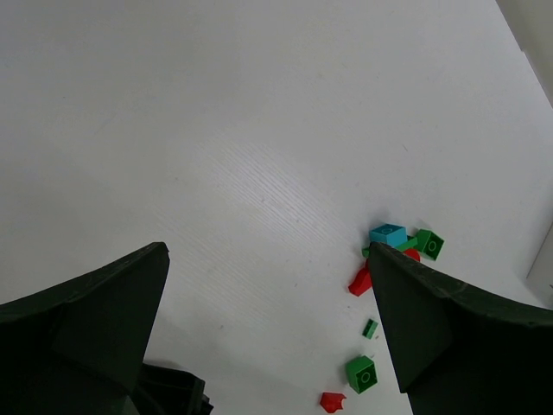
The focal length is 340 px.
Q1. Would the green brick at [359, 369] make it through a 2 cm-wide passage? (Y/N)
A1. N

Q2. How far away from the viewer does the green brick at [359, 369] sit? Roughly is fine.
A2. approx. 42 cm

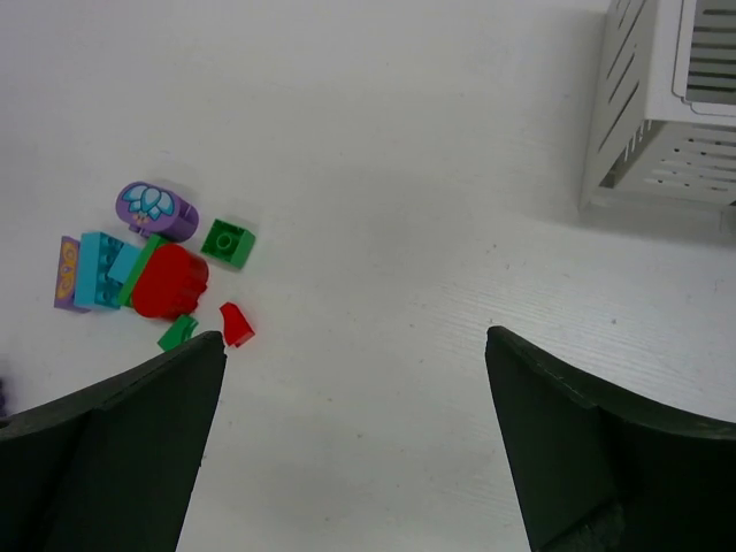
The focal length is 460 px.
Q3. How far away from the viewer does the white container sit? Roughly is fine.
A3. approx. 23 cm

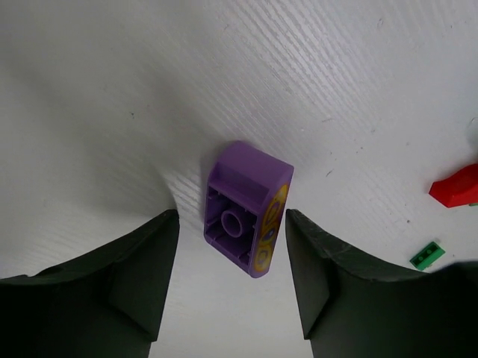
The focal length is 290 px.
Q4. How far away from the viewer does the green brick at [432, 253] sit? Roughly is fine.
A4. approx. 22 cm

